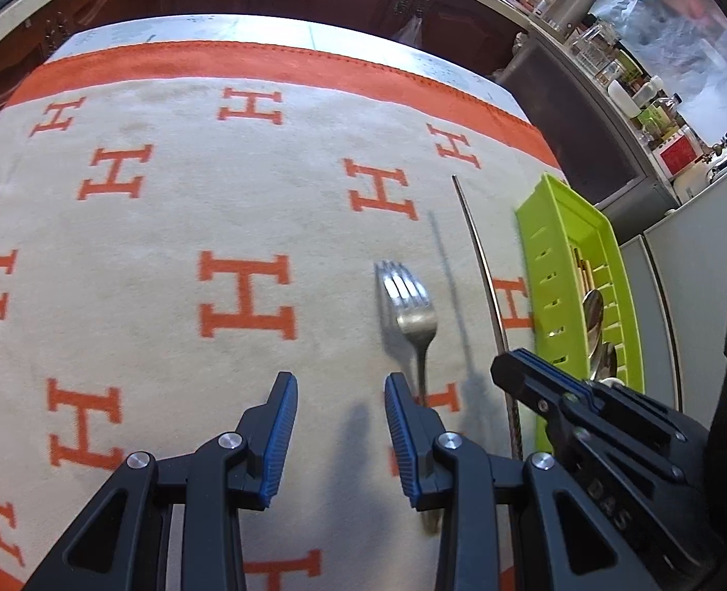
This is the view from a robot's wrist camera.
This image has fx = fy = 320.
### Quick one: depth of the desk cloth seen at <145, 306>? In m, please. Number only.
0.126

### Estimate the distance between the camera and pixel <525, 290>. In m, please. Number only.
0.221

### How far away from the viewer does pixel <188, 470> sit? In m, please. Number only.
0.066

